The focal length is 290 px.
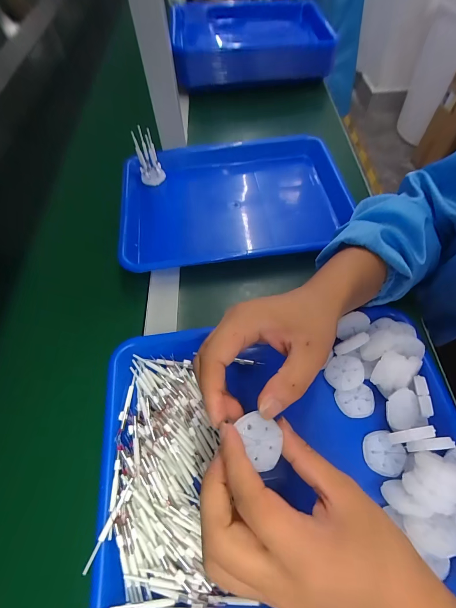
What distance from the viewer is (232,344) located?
0.209 metres

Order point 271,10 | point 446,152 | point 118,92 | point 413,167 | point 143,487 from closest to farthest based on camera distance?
point 143,487 < point 118,92 < point 271,10 < point 446,152 < point 413,167

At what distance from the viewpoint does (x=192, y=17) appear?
0.695 meters

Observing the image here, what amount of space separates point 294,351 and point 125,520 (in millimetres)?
199

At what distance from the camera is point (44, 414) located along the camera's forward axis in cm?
70.6

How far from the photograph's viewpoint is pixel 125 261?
375mm

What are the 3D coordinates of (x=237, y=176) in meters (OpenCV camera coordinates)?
(0.016, -0.218, 0.517)

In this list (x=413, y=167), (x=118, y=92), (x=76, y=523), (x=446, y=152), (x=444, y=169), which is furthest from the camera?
(x=413, y=167)

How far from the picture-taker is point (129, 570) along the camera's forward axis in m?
0.219

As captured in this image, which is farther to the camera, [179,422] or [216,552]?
[179,422]

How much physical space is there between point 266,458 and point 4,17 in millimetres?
2618

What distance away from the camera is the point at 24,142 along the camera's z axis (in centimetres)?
165.2

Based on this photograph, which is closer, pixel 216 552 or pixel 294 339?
pixel 216 552

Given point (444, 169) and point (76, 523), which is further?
point (76, 523)

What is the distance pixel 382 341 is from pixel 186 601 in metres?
0.285

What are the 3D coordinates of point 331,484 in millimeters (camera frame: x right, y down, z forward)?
(68, 119, 182)

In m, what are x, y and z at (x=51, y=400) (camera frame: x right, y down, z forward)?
(-0.446, 0.246, 0.723)

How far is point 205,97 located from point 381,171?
133.8 cm

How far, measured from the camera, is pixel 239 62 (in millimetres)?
607

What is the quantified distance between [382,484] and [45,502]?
28.74 inches

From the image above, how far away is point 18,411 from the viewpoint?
0.684 metres

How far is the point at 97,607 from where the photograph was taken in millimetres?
201

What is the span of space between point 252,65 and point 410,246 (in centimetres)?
53.8
